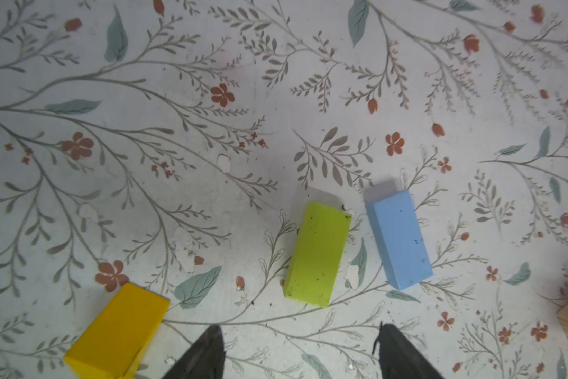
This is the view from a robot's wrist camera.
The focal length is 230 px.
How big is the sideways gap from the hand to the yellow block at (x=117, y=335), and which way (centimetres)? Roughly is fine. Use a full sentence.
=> Measured left/right from the fingertips, the yellow block at (x=117, y=335) sits 10 cm left.
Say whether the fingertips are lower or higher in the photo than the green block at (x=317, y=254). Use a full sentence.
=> In the photo, the fingertips appear lower than the green block at (x=317, y=254).
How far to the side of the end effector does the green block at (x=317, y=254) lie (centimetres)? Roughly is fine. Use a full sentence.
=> The lateral move that lines the hand up with the green block at (x=317, y=254) is 1 cm right.
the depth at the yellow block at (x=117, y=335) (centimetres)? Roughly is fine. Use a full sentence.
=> The camera sees the yellow block at (x=117, y=335) at a depth of 13 cm.
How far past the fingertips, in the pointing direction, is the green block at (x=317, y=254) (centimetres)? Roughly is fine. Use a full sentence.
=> Along the tool axis, the green block at (x=317, y=254) sits beyond the tool tip by 6 cm.
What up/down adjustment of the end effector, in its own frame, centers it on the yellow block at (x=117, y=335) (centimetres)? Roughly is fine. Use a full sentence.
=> The up/down offset of the yellow block at (x=117, y=335) from the tool axis, in the tool frame, is 3 cm down.
